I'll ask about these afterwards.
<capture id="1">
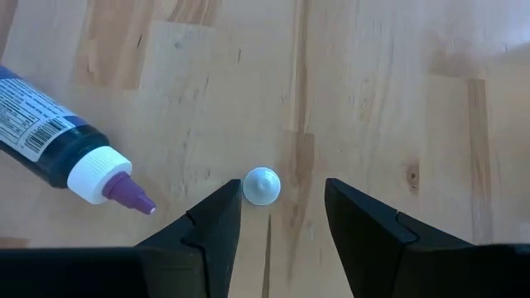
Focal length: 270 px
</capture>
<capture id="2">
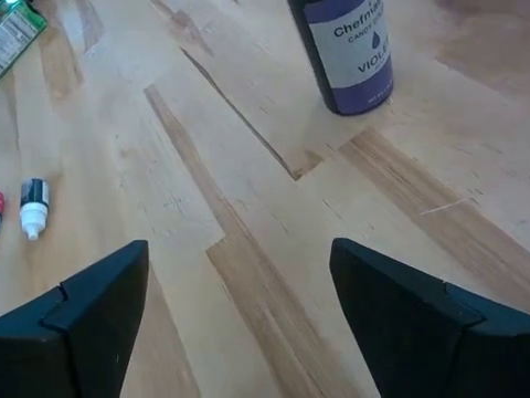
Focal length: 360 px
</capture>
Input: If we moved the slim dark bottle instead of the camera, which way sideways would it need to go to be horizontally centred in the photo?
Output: Left.
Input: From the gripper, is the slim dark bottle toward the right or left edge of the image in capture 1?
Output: Left.
